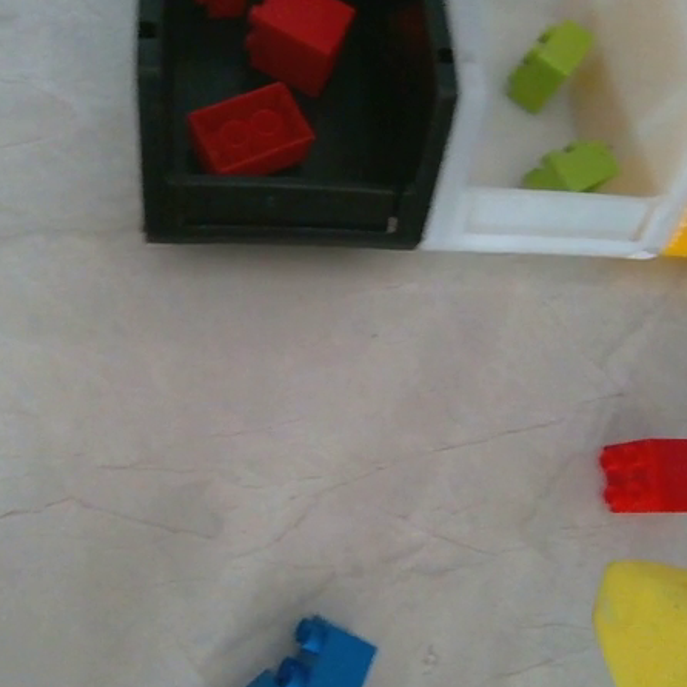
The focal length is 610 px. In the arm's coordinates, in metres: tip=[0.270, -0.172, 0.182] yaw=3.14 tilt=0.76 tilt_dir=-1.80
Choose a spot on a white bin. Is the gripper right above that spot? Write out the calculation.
White bin: pixel (646, 94)
Where the gripper would land: (207, 564)
Gap right in the image: about 0.195 m
Gap up in the image: about 0.209 m
Image right, in the arm's axes = (cos(yaw), sin(yaw)) = (cos(3.14), sin(3.14)) = (-1.000, 0.002)
Image up, in the arm's axes = (-sin(yaw), cos(yaw)) = (-0.002, -1.000)
Move = gap right * image right + gap up * image up = 0.195 * (-1.000, 0.002) + 0.209 * (-0.002, -1.000) = (-0.195, -0.209) m
New position = tip + move = (0.270, -0.172) + (-0.195, -0.209) = (0.075, -0.381) m
Length of the move = sqrt((-0.195)^2 + (-0.209)^2) = 0.286 m
Lined up (within 0.02 m)? 0.286 >= 0.02, so no
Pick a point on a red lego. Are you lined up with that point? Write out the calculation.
Red lego: pixel (673, 476)
Where the gripper would land: (207, 564)
Gap right in the image: about 0.195 m
Gap up in the image: about 0.033 m
Image right, in the arm's axes = (cos(yaw), sin(yaw)) = (cos(3.14), sin(3.14)) = (-1.000, 0.002)
Image up, in the arm's axes = (-sin(yaw), cos(yaw)) = (-0.002, -1.000)
Move = gap right * image right + gap up * image up = 0.195 * (-1.000, 0.002) + 0.033 * (-0.002, -1.000) = (-0.195, -0.033) m
New position = tip + move = (0.270, -0.172) + (-0.195, -0.033) = (0.075, -0.205) m
Length of the move = sqrt((-0.195)^2 + (-0.033)^2) = 0.198 m
Lined up (within 0.02 m)? 0.198 >= 0.02, so no
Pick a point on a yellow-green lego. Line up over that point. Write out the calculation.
Yellow-green lego: pixel (553, 57)
Where the gripper would land: (207, 564)
Gap right in the image: about 0.163 m
Gap up in the image: about 0.240 m
Image right, in the arm's axes = (cos(yaw), sin(yaw)) = (cos(3.14), sin(3.14)) = (-1.000, 0.002)
Image up, in the arm's axes = (-sin(yaw), cos(yaw)) = (-0.002, -1.000)
Move = gap right * image right + gap up * image up = 0.163 * (-1.000, 0.002) + 0.240 * (-0.002, -1.000) = (-0.163, -0.240) m
New position = tip + move = (0.270, -0.172) + (-0.163, -0.240) = (0.107, -0.412) m
Length of the move = sqrt((-0.163)^2 + (-0.240)^2) = 0.290 m
Lined up to begin with (within 0.02 m)? 0.290 >= 0.02, so no
